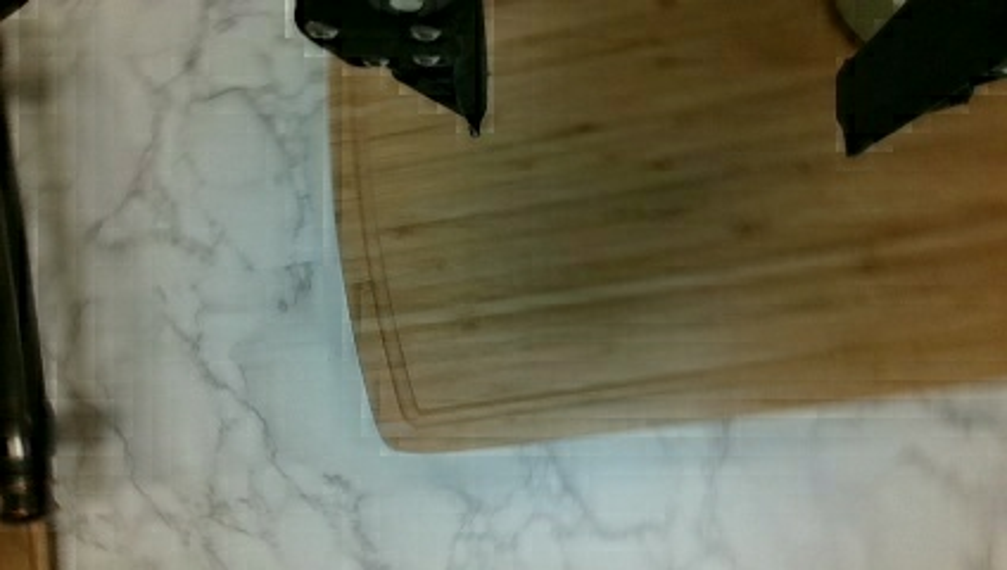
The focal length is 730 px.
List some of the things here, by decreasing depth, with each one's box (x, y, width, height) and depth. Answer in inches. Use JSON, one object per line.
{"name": "wooden cutting board", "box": [330, 0, 677, 451], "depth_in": 15.9}
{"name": "black handle", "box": [0, 97, 55, 425], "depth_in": 13.5}

